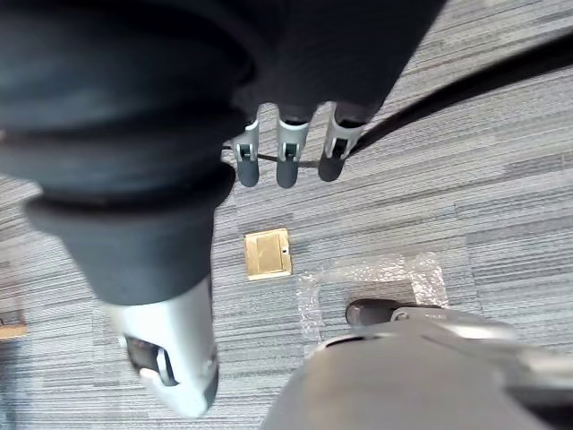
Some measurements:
[INFO] grip width for the brass floor plate: 118 millimetres
[INFO] lens-to-brass floor plate distance: 676 millimetres
